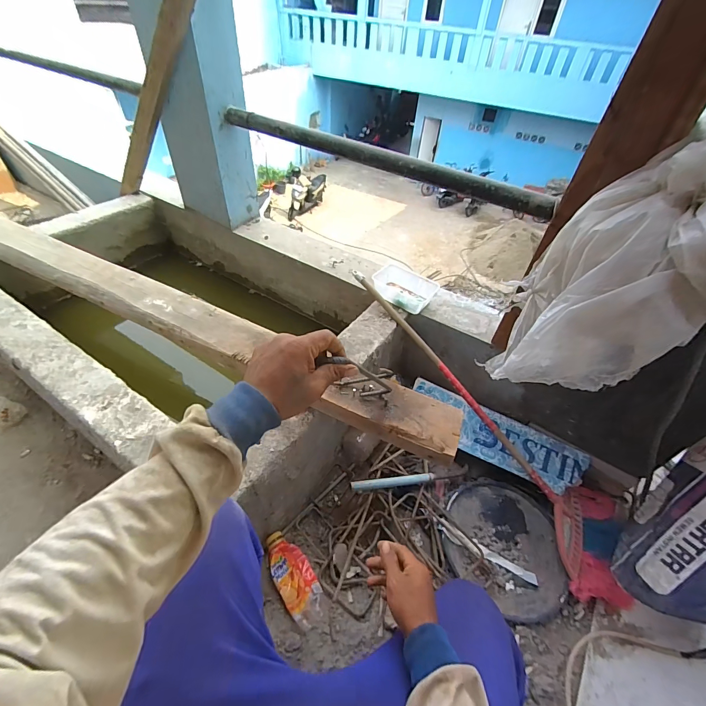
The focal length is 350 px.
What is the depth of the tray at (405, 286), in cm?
99.5
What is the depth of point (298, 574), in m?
0.729
